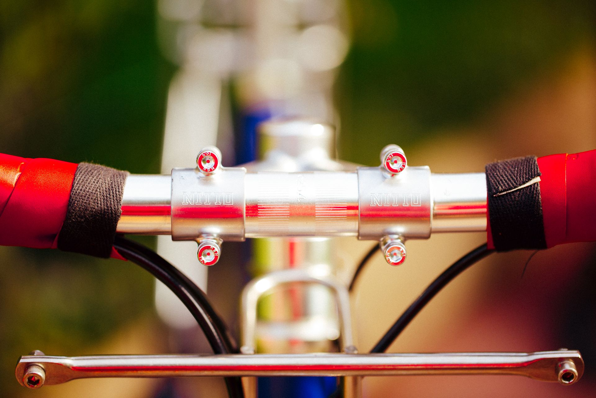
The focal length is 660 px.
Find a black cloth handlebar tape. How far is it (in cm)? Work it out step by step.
Location: (92, 210)
Endpoints: (83, 253), (104, 166)
Span in the image = sqrt((104 - 83)**2 + (253 - 166)**2) = 89 px
Actual span ~ 4.0 cm
Depth = focal length * actual span / span in the image = 660 * 4.0 / 89 = 29.7 cm
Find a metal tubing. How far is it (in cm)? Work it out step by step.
Location: (307, 367)
Endpoints: (15, 371), (582, 363)
Span in the image = sqrt((582 - 15)**2 + (371 - 363)**2) = 567 px
Actual span ~ 25.2 cm
Depth = focal length * actual span / span in the image = 660 * 25.2 / 567 = 29.3 cm
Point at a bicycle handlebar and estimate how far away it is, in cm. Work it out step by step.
Location: (302, 203)
Endpoints: (123, 206), (484, 203)
Span in the image = sqrt((484 - 123)**2 + (206 - 203)**2) = 361 px
Actual span ~ 16.4 cm
Depth = focal length * actual span / span in the image = 660 * 16.4 / 361 = 30.0 cm
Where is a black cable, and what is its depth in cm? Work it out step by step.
Location: (430, 294)
Endpoints: (372, 352), (485, 243)
Span in the image = sqrt((485 - 372)**2 + (352 - 243)**2) = 157 px
Actual span ~ 7.6 cm
Depth = focal length * actual span / span in the image = 660 * 7.6 / 157 = 31.9 cm
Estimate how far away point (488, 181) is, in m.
0.303
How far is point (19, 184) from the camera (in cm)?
29.0
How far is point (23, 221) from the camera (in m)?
0.291
